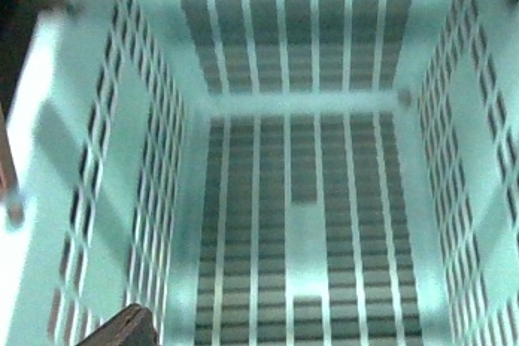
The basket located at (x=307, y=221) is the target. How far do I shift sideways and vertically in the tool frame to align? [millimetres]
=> 32 mm to the left and 189 mm down
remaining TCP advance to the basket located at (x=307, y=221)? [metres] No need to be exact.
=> 0.33 m
